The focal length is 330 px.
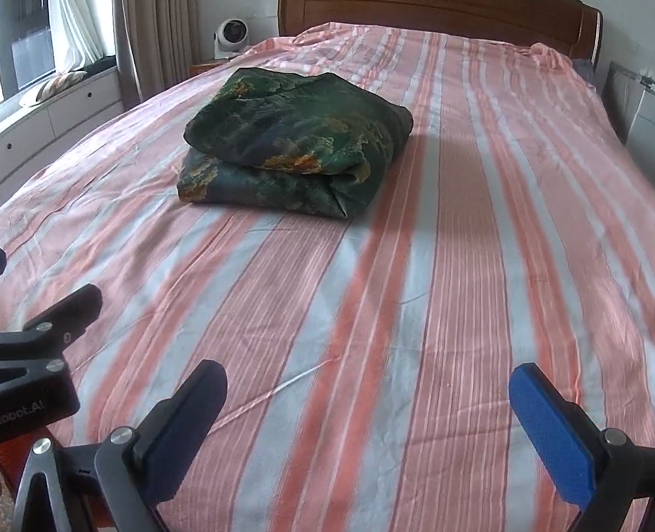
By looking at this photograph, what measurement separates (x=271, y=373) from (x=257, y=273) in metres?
0.107

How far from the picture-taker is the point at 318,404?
221 millimetres

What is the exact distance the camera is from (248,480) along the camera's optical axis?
180 mm

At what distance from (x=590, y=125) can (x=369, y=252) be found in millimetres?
1100

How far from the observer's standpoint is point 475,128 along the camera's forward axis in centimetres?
63.0

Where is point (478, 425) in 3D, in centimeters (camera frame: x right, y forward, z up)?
(10.6, 20.1, -11.6)

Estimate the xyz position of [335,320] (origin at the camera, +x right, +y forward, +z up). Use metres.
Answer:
(0.006, 0.274, -0.045)

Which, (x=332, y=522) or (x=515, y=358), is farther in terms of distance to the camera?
(x=515, y=358)

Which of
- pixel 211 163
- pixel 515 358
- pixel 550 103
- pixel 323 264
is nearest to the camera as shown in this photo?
pixel 515 358

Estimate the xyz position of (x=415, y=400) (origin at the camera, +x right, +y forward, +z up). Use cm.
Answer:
(6.2, 22.2, -9.8)

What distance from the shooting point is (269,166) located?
0.346 metres

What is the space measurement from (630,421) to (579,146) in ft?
2.436

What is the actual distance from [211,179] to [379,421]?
0.318 meters

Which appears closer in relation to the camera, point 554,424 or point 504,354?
point 554,424

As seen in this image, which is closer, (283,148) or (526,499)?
(526,499)

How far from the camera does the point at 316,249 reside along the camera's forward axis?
33.8 cm

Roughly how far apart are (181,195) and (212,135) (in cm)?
9.1

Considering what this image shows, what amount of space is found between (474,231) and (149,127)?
665mm

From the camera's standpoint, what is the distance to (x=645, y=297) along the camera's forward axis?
27.4 centimetres

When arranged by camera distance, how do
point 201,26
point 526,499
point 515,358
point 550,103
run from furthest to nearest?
point 201,26
point 550,103
point 515,358
point 526,499

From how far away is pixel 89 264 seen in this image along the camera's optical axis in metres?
0.327

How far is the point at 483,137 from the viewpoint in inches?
23.24

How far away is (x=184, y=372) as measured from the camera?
0.237 m
